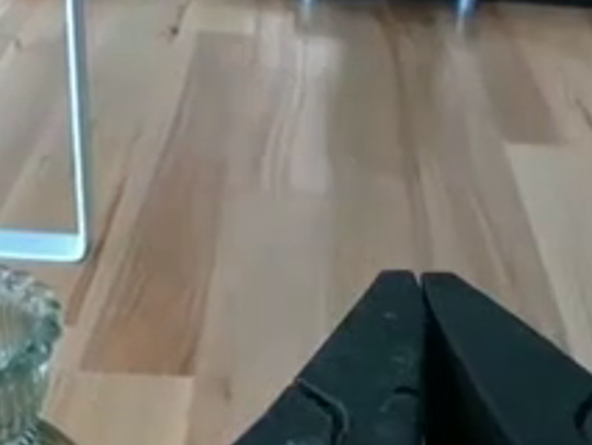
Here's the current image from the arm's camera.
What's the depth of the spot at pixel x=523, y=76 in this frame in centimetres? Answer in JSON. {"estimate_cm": 52.2}
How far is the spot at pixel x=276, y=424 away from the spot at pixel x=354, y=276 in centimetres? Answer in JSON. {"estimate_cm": 28.8}
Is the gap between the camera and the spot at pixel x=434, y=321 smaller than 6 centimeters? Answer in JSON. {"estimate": false}
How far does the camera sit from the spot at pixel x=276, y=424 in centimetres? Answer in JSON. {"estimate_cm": 7.0}
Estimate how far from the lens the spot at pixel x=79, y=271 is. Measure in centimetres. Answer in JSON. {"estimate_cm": 34.9}
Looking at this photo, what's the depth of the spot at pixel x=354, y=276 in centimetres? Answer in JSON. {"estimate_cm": 35.7}
